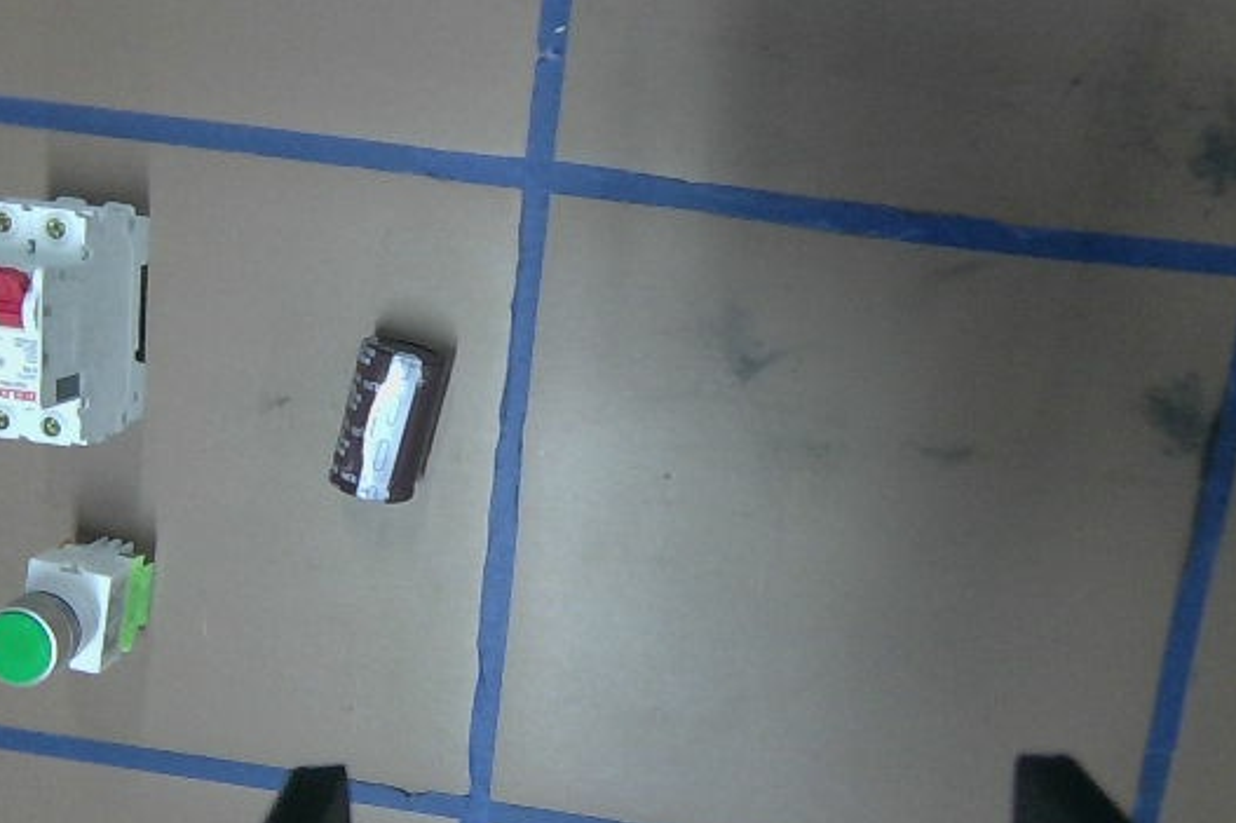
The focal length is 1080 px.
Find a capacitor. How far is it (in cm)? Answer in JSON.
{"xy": [397, 390], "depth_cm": 35.6}
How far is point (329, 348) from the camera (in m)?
0.386
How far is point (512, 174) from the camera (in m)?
0.371
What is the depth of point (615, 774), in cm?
40.6
